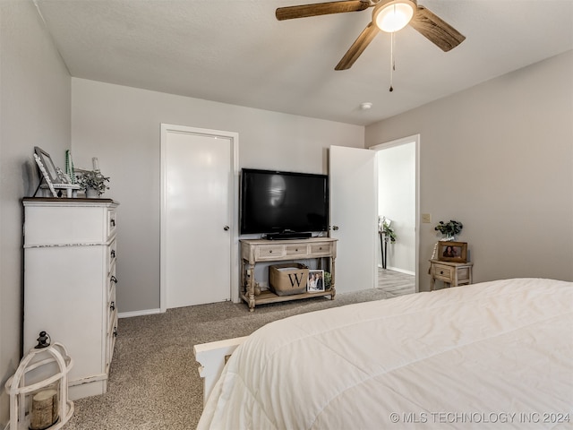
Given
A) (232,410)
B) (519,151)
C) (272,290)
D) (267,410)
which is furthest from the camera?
(272,290)

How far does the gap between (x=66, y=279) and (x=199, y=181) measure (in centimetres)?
194

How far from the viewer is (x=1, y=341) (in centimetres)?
139

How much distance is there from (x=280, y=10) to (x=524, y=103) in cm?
244

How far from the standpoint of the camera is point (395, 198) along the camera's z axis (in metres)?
6.10

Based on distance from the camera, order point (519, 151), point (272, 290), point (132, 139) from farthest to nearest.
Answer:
point (272, 290), point (132, 139), point (519, 151)

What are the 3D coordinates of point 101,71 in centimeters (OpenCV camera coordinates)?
(-175, -136, 271)

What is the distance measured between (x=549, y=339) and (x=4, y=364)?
2323 millimetres

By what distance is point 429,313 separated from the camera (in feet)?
3.83

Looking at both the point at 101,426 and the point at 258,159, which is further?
the point at 258,159

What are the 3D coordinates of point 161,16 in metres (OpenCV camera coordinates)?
(-0.85, -1.35, 1.95)

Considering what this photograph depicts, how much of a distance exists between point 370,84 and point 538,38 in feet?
4.32

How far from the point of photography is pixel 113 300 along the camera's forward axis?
7.39 ft

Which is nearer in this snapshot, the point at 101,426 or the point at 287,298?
the point at 101,426

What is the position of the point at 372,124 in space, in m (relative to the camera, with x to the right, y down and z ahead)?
(1.31, -1.36, 4.34)

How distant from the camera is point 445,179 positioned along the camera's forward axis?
3287mm

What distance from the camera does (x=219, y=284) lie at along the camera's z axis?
11.7ft

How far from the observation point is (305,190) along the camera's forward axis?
3799 millimetres

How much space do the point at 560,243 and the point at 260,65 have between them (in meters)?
2.94

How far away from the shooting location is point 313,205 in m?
3.84

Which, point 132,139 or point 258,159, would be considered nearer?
point 132,139

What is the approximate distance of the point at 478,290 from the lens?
4.88 feet

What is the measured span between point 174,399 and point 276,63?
266 cm
